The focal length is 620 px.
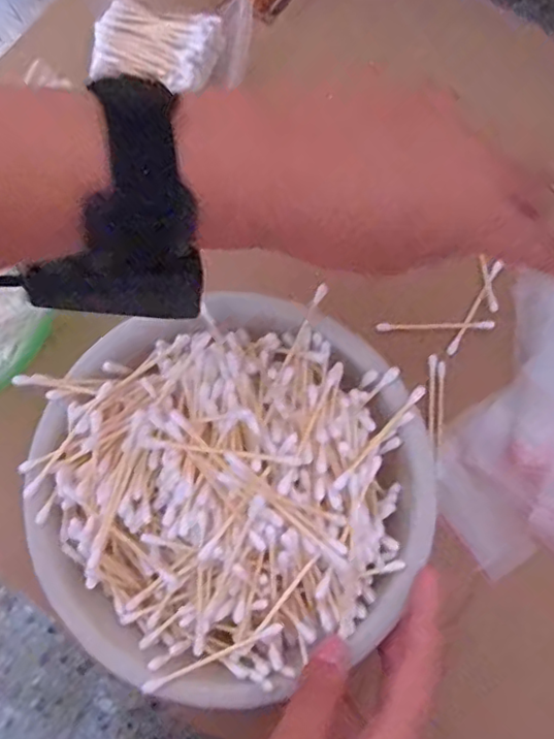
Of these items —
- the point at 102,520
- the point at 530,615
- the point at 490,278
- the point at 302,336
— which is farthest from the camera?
the point at 490,278

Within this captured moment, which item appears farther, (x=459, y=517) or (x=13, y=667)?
(x=13, y=667)

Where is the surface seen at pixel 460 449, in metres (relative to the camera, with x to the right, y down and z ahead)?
(0.107, 0.047, 0.365)

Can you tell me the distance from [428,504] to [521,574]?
91 mm

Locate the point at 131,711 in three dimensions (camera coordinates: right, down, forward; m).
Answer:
(-0.178, 0.418, 0.724)

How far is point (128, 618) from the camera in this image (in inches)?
11.77

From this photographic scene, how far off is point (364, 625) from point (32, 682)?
62.4 centimetres

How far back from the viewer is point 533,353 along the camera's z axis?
374 mm

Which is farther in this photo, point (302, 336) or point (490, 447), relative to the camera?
point (490, 447)

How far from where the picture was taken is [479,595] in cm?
34.5

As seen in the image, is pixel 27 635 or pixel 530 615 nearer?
pixel 530 615

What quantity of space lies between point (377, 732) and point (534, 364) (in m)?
0.226

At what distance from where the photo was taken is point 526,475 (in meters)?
0.352

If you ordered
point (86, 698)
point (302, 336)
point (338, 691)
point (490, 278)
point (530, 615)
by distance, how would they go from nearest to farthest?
point (338, 691) → point (302, 336) → point (530, 615) → point (490, 278) → point (86, 698)

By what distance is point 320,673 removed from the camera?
0.261 meters

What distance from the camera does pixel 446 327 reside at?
387 mm

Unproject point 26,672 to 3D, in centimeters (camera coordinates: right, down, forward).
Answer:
(-31.1, 37.4, 73.3)

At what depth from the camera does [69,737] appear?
71.7cm

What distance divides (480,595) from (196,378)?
0.666 ft

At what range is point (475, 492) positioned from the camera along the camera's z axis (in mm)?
357

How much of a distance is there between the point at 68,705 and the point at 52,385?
1.970 feet

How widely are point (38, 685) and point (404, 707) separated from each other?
64.8cm

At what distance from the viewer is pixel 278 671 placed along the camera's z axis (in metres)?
0.276
